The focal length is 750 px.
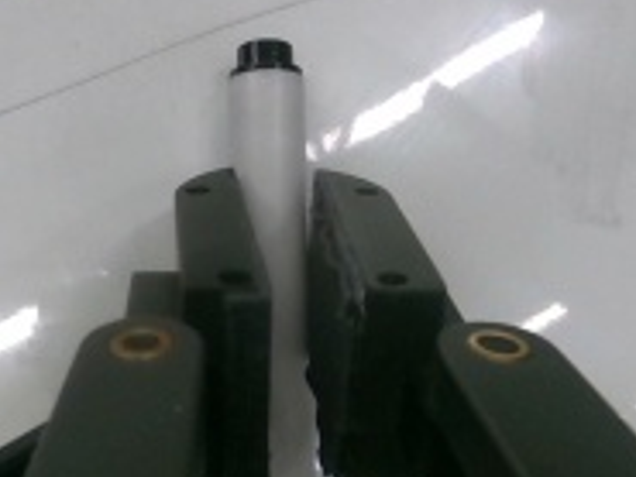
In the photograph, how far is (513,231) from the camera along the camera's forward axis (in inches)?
4.74

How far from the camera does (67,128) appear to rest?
0.10 m

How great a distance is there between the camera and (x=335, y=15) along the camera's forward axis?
4.59 inches

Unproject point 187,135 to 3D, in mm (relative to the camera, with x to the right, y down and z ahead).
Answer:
(-19, -15, 108)

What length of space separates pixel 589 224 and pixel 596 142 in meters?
0.01

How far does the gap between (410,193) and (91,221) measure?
0.05 meters

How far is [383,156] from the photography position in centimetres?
11.6

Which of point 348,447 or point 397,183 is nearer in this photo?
point 348,447

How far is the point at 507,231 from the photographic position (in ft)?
0.39

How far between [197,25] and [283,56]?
0.01 meters

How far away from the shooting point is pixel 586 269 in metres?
0.12

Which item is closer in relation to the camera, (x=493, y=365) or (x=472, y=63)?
(x=493, y=365)

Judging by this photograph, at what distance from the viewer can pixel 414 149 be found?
118 mm

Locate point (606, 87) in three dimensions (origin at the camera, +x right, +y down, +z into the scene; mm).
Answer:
(45, -23, 126)

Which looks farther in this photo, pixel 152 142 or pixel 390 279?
pixel 152 142

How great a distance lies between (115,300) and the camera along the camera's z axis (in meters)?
0.10

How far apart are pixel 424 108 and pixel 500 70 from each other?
14 millimetres

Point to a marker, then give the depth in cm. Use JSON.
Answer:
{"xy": [266, 152], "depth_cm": 10.1}
